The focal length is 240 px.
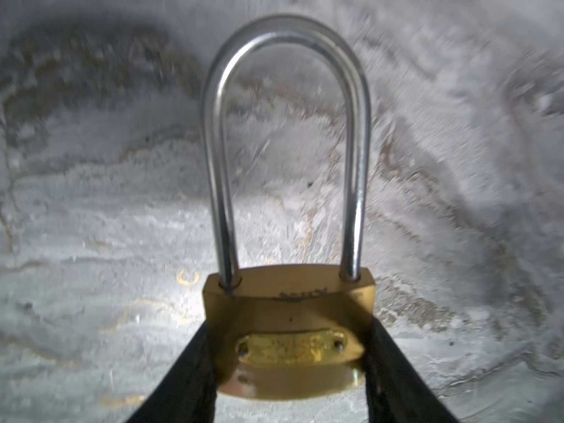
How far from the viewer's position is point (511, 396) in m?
0.289

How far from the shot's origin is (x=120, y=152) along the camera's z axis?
151mm

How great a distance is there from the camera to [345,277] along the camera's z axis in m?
0.082

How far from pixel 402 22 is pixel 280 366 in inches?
9.24

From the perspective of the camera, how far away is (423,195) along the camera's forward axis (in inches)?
8.26

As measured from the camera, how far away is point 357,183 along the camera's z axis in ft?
0.245

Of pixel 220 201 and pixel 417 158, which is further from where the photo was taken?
pixel 417 158

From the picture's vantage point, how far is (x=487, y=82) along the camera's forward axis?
0.676 feet

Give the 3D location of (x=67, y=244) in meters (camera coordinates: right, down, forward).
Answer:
(-0.131, 0.018, 0.153)

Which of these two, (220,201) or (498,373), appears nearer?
(220,201)

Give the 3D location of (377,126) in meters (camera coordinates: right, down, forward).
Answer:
(0.079, -0.066, 0.188)

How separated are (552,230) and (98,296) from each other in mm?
447

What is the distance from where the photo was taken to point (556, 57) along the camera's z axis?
22.1 cm

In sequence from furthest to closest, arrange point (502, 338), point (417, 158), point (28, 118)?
point (502, 338) → point (417, 158) → point (28, 118)

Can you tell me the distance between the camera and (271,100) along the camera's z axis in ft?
0.543

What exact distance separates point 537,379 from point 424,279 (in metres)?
0.244

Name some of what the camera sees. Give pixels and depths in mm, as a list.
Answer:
- long closed steel shackle [357,146]: 71 mm
- brass padlock [287,314]: 77 mm

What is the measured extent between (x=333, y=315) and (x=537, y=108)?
31.8 centimetres
